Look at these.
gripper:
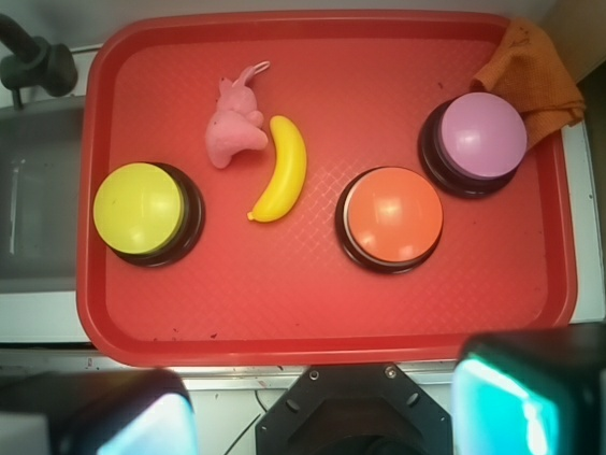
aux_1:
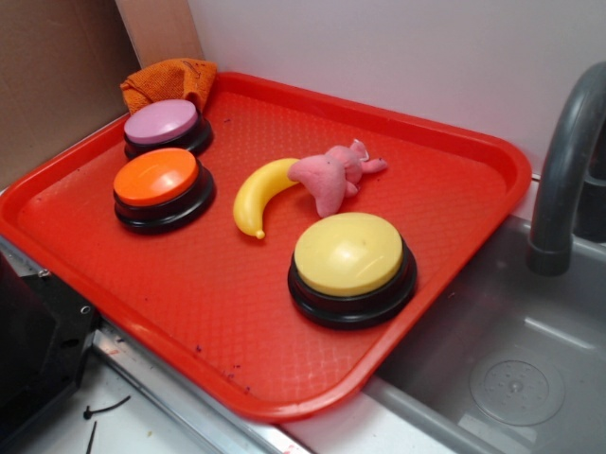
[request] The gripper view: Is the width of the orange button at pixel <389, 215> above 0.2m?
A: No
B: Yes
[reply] A
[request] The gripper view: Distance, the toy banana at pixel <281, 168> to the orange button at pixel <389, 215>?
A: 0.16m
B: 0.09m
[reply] B
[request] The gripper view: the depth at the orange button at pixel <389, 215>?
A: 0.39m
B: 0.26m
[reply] B
